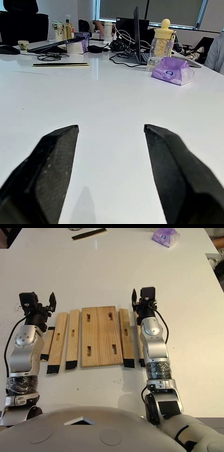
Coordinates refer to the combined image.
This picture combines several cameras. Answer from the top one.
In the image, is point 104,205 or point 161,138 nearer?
point 161,138

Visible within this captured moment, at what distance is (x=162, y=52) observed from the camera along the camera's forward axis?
0.574m

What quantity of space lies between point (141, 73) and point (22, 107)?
449 mm

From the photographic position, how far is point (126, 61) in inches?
30.58

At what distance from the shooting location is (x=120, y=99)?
0.364 metres

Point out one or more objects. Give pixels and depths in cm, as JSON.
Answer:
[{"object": "purple pack", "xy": [173, 71], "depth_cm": 49.5}, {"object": "yellow-capped bottle", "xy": [162, 44], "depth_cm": 56.0}]

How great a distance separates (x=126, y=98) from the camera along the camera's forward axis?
1.213ft

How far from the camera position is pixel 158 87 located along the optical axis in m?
0.466

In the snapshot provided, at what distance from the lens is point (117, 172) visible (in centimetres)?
17.5

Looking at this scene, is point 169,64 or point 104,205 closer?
point 104,205

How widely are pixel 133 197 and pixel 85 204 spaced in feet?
0.167

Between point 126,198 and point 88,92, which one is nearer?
point 126,198

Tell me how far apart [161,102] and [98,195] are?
0.927 feet

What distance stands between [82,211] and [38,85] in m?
0.356

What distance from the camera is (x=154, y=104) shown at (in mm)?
353

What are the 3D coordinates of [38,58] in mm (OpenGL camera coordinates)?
(-329, 238, -661)

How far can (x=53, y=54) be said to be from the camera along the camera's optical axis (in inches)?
29.18

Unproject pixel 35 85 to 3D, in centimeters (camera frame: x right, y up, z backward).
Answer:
(-20.5, 7.0, -39.5)
